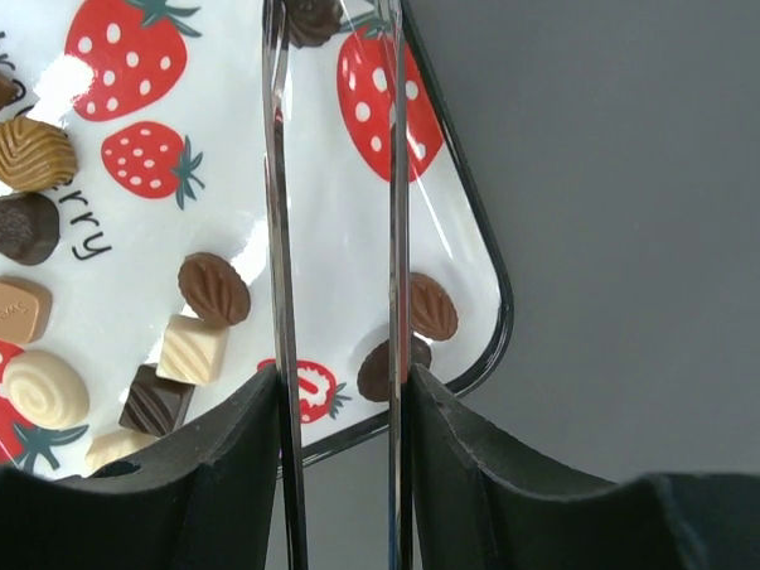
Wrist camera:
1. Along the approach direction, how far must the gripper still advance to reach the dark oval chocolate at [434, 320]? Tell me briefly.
Around 5.8 cm forward.
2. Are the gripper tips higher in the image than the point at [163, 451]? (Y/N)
Y.
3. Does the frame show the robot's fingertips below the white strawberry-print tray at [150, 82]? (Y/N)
Y.
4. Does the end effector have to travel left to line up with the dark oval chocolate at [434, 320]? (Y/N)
N.
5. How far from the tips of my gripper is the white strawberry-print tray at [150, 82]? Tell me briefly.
Approximately 15.2 cm.
